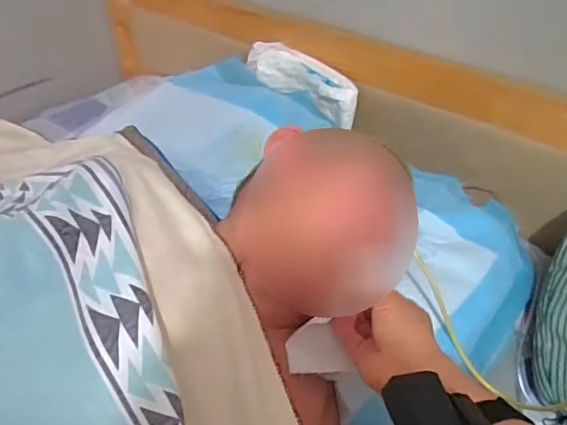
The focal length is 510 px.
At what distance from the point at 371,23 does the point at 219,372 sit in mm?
667

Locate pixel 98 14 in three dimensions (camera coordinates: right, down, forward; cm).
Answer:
(-42.0, -45.0, 122.8)

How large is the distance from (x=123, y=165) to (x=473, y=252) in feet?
1.33

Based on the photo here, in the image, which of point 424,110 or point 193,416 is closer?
point 193,416

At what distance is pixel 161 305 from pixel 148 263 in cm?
3.8

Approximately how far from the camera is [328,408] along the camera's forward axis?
0.48 metres

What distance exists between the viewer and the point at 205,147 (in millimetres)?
727

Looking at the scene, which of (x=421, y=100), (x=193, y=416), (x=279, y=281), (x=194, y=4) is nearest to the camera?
(x=193, y=416)

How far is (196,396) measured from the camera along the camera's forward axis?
38.5 cm

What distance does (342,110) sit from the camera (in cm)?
80.3

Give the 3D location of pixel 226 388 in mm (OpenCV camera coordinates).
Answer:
(-44, 137, 393)

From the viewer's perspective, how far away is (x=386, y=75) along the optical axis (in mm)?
797

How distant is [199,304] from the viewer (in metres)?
0.42

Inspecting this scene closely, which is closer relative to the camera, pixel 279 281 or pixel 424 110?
pixel 279 281

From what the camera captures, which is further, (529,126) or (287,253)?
(529,126)

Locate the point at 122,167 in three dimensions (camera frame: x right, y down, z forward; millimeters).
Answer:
(-149, -41, 491)

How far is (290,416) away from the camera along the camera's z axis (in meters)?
0.39

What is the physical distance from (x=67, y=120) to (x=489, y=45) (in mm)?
803

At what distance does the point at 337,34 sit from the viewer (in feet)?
2.69

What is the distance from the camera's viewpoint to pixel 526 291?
65.1cm

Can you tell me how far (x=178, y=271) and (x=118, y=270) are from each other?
5.5cm

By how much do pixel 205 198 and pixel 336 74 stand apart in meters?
0.30

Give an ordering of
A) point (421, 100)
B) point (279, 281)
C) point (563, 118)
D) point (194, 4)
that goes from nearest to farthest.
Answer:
point (279, 281), point (563, 118), point (421, 100), point (194, 4)
